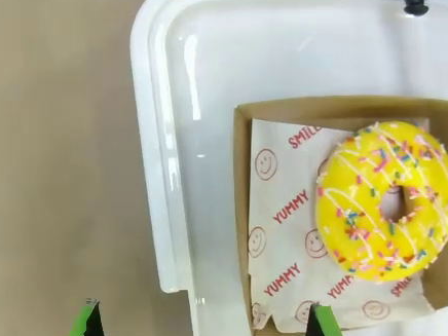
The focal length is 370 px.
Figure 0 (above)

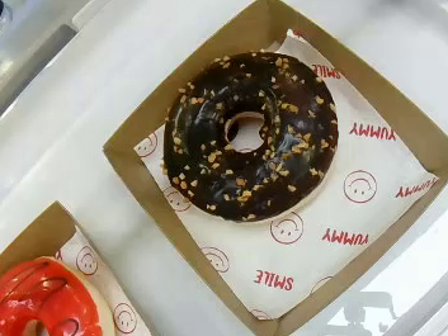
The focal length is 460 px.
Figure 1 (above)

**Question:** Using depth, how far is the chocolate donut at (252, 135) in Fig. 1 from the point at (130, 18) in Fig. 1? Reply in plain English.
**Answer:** About 12.7 cm apart.

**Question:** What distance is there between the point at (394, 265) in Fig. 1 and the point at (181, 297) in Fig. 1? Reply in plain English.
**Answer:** 11.7 cm

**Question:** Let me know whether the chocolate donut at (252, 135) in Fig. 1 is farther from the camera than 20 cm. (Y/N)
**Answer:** Y

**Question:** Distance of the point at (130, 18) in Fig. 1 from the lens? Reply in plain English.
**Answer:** Approximately 30.6 cm.

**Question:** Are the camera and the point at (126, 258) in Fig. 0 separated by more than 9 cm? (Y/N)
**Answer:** Y

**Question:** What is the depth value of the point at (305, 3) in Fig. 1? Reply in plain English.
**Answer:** About 27.7 cm from the camera.

